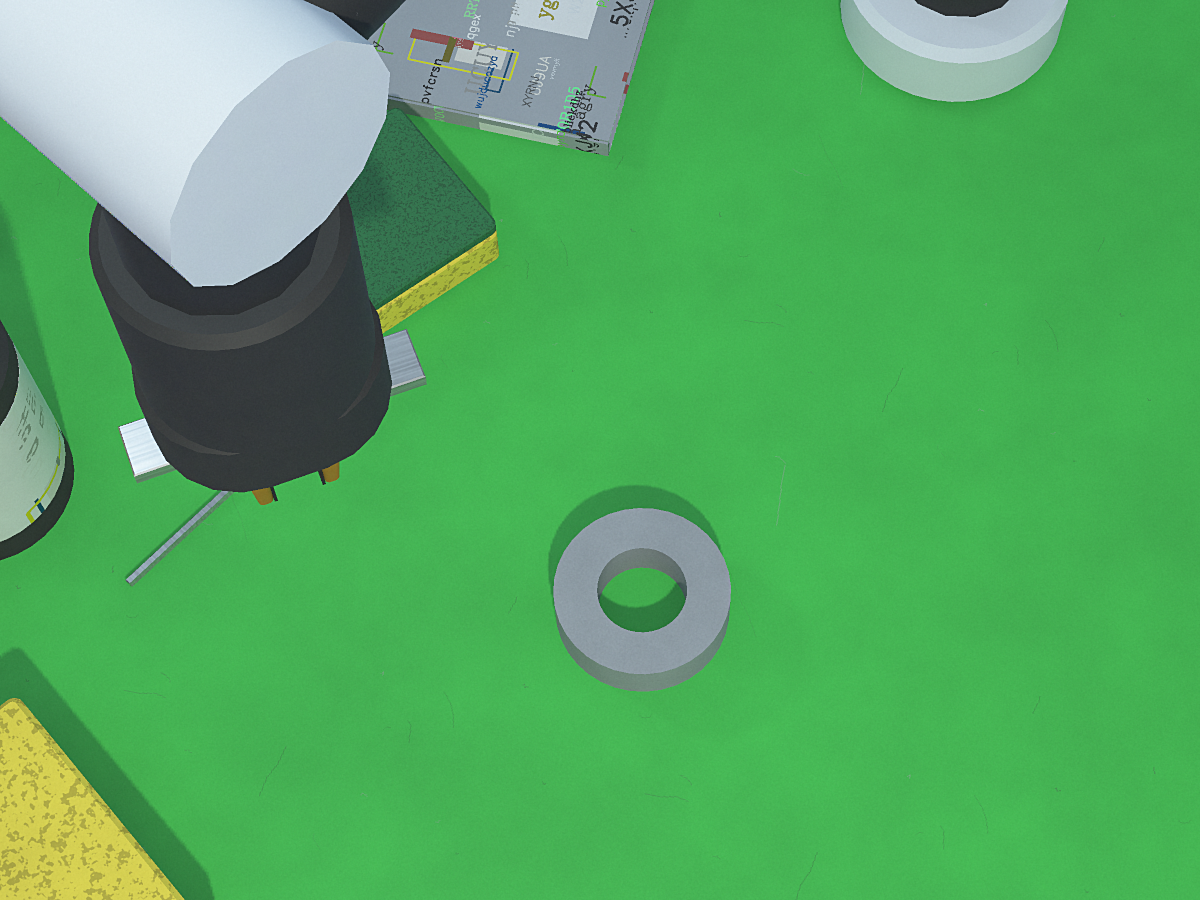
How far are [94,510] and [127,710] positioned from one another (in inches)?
3.15

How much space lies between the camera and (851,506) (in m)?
0.861

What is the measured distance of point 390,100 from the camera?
929 millimetres

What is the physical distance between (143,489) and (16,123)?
35.2 centimetres

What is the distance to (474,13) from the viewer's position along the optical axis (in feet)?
3.094

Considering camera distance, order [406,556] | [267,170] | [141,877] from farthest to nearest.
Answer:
1. [406,556]
2. [141,877]
3. [267,170]

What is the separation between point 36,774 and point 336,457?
0.618ft

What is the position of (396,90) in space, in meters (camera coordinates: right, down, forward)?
(-0.081, -0.143, 0.929)

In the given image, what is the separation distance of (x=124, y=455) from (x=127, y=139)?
385mm

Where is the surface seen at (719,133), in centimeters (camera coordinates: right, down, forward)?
(4.8, -12.6, 92.8)

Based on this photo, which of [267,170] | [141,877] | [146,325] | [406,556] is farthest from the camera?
[406,556]

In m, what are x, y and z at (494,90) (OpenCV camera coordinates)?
(-0.042, -0.143, 0.928)

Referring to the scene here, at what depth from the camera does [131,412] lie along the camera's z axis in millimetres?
883

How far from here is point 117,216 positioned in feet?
1.712

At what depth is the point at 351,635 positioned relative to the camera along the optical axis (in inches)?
33.22

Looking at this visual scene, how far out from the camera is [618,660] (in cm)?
81.8

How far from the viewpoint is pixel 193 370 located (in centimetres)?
60.2

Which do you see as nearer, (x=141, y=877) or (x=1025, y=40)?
(x=141, y=877)

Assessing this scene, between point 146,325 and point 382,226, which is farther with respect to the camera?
point 382,226

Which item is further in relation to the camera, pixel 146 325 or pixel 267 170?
pixel 146 325

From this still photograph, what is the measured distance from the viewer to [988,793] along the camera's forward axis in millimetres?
814

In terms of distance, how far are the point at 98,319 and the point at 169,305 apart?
0.320 metres

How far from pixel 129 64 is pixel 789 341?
0.425 m
